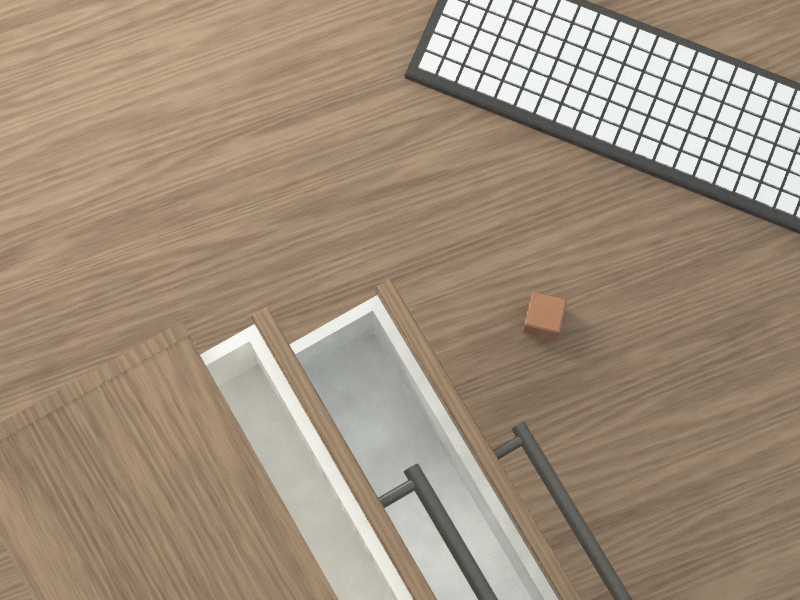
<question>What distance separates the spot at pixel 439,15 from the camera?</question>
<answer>Maybe 1.56 m.</answer>
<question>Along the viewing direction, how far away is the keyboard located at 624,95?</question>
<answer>1.54 m.</answer>
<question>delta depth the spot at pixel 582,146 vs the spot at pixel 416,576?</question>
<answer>Just about 0.50 m.</answer>
